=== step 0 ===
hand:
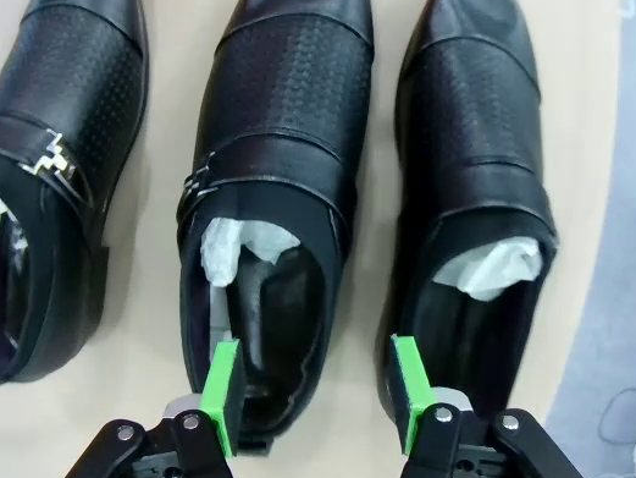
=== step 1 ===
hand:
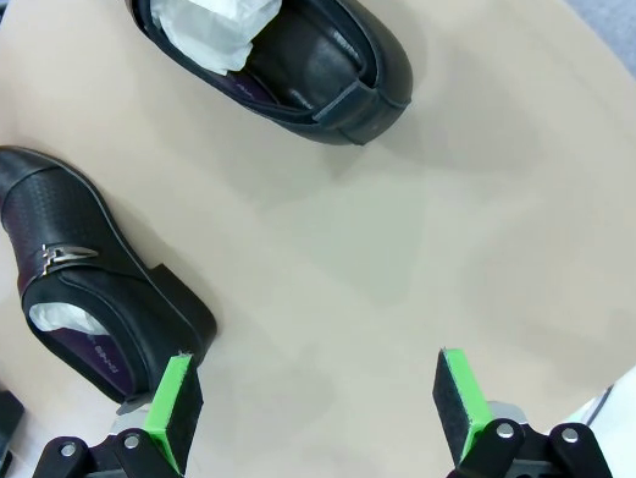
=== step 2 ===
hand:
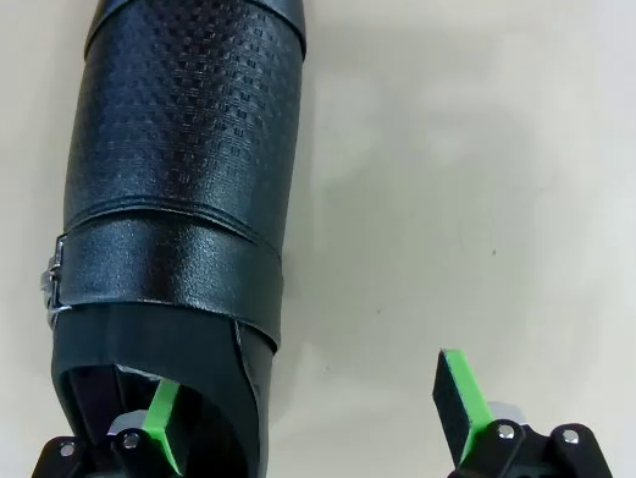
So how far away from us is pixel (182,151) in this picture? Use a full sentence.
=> Pixel (182,151) appears at a camera distance of 113 mm.
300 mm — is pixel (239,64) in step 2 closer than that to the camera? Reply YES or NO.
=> YES
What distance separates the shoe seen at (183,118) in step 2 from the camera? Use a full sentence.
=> Along the camera's viewing axis, the shoe seen at (183,118) in step 2 is 114 mm out.
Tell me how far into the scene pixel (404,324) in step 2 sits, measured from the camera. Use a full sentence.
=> The distance from the camera to pixel (404,324) in step 2 is 206 mm.
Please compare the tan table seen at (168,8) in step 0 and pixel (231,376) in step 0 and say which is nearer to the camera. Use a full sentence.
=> Looking at the tan table seen at (168,8) in step 0 and pixel (231,376) in step 0, what sits nearer the lens is pixel (231,376) in step 0.
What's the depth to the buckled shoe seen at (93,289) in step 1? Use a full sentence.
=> Relative to the camera, the buckled shoe seen at (93,289) in step 1 sits at a depth of 269 mm.
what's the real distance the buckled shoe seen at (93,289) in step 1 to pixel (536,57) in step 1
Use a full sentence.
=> distance from the buckled shoe seen at (93,289) in step 1 to pixel (536,57) in step 1 is roughly 311 mm
